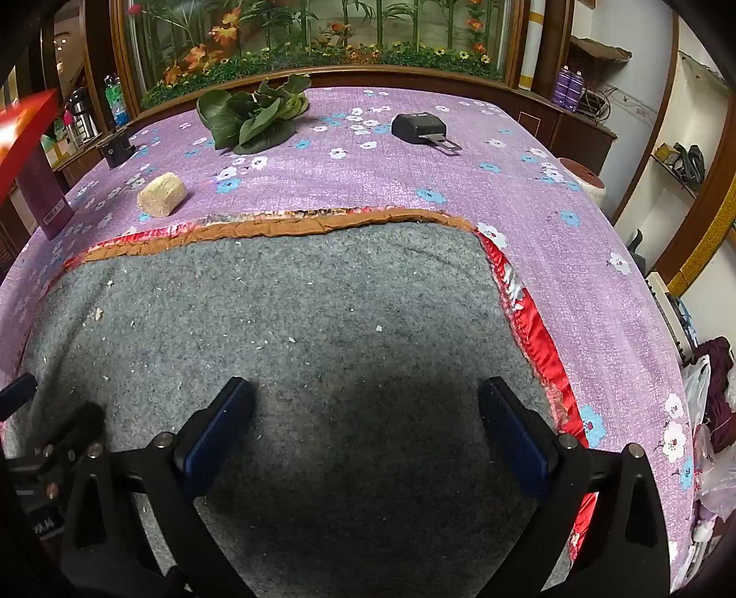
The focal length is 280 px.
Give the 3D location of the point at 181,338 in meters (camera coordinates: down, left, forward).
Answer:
(0.018, 0.096, 0.125)

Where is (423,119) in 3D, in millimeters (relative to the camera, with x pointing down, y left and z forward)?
(-204, -65, 260)

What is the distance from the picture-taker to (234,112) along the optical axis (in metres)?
0.25

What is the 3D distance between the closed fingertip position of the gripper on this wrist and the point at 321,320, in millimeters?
36

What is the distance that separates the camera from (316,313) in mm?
135

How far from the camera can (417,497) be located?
8.7 cm

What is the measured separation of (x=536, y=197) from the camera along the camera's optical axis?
0.21 meters

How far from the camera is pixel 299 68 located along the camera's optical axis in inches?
33.95

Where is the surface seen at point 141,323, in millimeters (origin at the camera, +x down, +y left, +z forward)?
(12, 131, 128)

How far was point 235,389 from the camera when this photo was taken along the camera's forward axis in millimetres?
97

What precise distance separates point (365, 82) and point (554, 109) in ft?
2.71

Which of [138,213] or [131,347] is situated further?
[138,213]

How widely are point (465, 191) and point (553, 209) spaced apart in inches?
3.38

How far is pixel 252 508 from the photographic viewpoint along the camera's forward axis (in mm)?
82

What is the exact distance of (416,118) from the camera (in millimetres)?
260

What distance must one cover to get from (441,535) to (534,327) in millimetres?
106

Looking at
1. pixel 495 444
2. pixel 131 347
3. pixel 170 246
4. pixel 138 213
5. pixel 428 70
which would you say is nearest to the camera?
pixel 495 444

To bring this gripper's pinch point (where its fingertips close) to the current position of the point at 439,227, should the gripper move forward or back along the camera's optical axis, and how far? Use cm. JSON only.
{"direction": "forward", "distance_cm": 2.5}

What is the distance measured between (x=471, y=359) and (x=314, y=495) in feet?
0.29

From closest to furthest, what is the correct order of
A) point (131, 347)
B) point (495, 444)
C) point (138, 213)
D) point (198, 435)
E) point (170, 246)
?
point (198, 435) < point (495, 444) < point (131, 347) < point (170, 246) < point (138, 213)

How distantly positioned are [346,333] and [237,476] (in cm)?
8.0

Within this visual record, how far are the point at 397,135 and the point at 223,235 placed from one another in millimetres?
229

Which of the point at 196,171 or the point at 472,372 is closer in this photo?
the point at 472,372

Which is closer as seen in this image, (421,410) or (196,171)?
(421,410)

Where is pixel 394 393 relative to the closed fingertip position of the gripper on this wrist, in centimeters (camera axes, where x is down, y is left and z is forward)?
(0.0, -1.1, -1.7)

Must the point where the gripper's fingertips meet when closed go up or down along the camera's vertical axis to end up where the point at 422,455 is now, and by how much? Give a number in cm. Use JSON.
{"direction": "down", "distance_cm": 2.2}

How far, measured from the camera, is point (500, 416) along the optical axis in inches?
3.48
